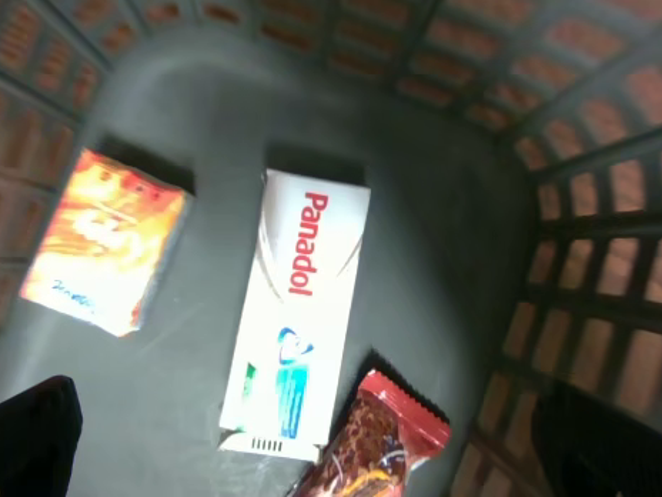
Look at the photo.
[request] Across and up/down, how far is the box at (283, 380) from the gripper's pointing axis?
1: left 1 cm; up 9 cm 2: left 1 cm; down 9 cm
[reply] 2
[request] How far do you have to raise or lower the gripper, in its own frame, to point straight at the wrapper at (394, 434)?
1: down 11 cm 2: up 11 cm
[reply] 1
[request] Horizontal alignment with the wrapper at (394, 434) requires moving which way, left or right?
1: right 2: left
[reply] 1
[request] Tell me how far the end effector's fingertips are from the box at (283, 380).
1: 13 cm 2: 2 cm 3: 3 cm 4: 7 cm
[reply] 1
